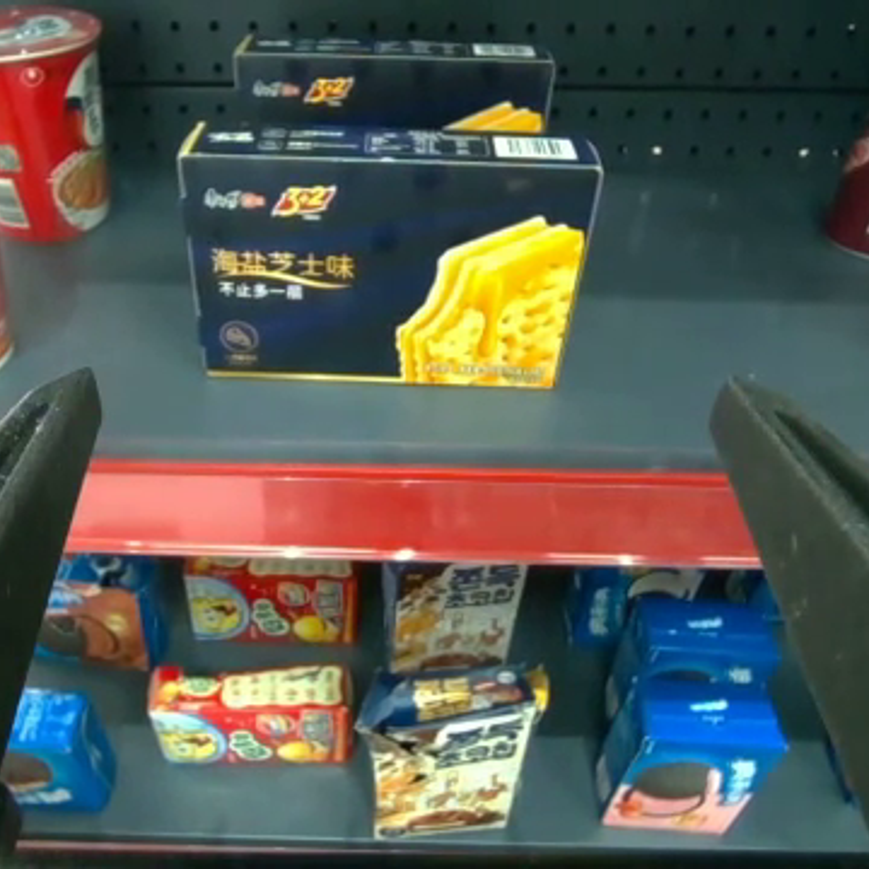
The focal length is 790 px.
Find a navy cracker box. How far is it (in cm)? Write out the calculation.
Pixel: (392, 254)
Edges: (188, 249), (581, 262)
Apparent span = √((581 - 188)² + (262 - 249)²) = 393 px
Real span ≈ 15.2 cm
Depth = focal length · real span / apparent span = 790 · 15.2 / 393 = 30.6 cm
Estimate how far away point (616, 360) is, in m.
0.365
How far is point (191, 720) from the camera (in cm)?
59.7
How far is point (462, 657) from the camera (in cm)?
66.8
